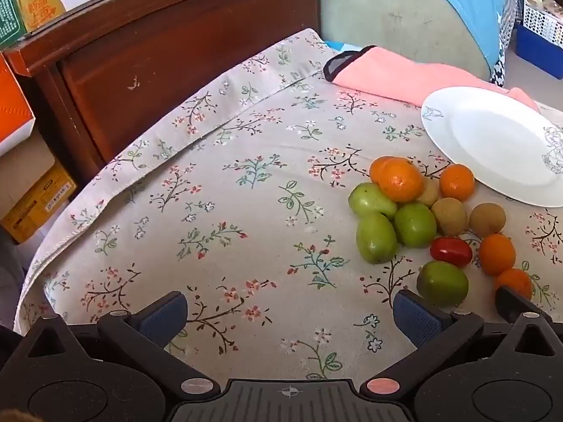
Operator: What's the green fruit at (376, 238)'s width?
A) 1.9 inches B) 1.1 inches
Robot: B)
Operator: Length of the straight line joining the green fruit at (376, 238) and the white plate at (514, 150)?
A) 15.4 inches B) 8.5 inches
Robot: B)
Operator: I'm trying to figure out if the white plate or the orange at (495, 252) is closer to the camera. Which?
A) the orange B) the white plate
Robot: A)
